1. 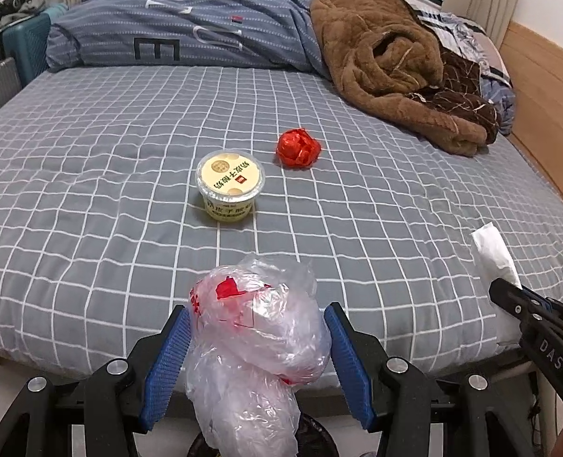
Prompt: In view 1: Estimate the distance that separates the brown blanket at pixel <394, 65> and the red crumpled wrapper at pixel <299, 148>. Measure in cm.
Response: That's roughly 54.3 centimetres.

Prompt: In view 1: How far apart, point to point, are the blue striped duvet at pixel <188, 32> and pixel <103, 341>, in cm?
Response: My estimate is 86.9 centimetres.

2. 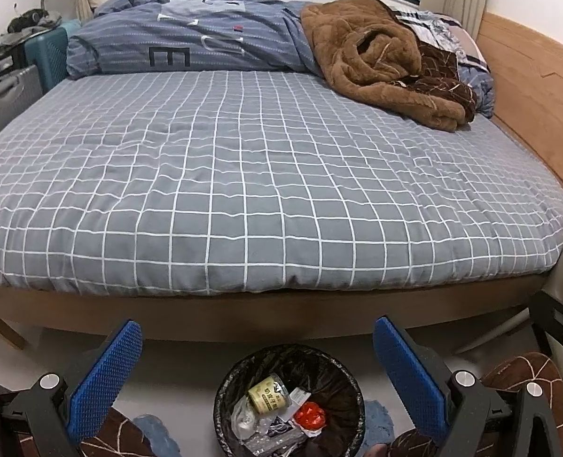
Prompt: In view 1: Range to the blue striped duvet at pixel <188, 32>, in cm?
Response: The blue striped duvet at pixel <188, 32> sits about 71.3 centimetres away.

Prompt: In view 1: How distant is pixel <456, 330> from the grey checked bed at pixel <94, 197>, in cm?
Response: About 55.1 centimetres.

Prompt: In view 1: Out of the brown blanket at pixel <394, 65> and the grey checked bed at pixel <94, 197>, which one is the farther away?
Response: It would be the brown blanket.

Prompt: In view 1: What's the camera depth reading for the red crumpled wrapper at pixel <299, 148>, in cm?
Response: Estimated at 45.5 centimetres.

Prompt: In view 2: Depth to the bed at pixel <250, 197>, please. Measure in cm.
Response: About 41.4 centimetres.

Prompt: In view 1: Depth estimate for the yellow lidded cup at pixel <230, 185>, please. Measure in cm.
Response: Looks like 34.2 centimetres.

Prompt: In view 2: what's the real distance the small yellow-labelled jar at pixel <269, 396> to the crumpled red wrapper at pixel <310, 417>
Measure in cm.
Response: 13.0 centimetres

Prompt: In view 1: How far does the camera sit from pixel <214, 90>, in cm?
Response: Depth: 67.4 centimetres.

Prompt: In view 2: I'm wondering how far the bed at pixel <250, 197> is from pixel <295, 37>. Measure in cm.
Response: Around 83.1 centimetres, point to point.

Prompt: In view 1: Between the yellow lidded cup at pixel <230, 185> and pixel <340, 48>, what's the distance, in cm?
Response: Roughly 69.6 centimetres in a straight line.

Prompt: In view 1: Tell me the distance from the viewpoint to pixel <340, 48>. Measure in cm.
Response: It's roughly 75.6 centimetres from the lens.

